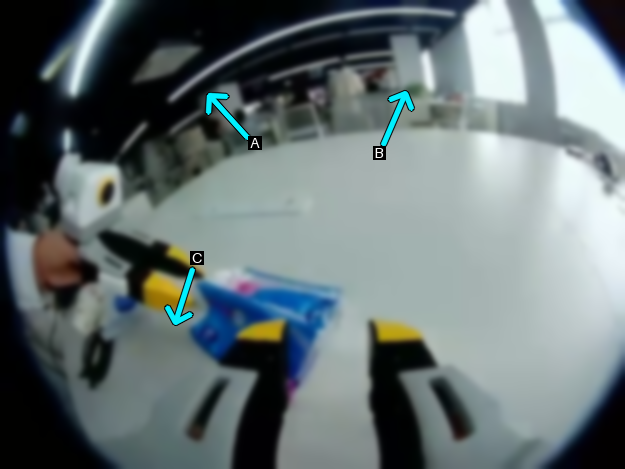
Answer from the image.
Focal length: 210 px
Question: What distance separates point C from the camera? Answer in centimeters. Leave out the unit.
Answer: 18.0

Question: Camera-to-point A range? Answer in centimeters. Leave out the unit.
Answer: 409.4

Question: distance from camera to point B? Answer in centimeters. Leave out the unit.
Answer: 259.8

